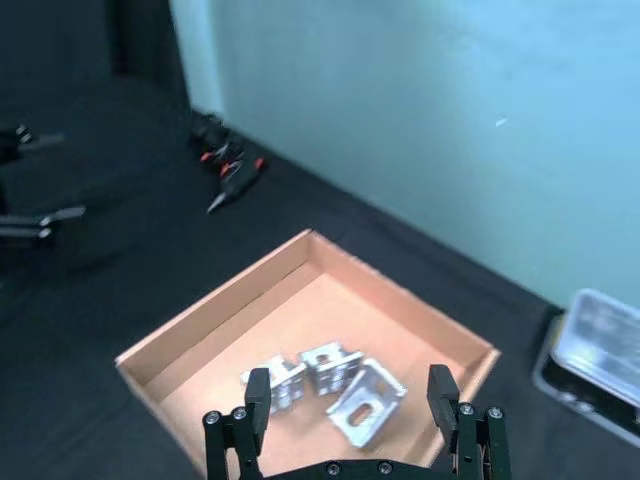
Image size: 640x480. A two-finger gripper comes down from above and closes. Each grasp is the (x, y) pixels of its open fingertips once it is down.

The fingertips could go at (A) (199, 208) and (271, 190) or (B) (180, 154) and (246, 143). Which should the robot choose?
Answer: B

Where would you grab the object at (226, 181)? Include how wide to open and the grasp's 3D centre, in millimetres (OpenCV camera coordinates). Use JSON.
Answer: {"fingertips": [[204, 175], [248, 147]], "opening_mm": 85, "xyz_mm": [-119, -105, 512]}

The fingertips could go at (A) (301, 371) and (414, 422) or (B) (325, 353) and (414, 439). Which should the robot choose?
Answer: B

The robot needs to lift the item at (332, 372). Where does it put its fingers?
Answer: [[321, 360], [407, 436]]

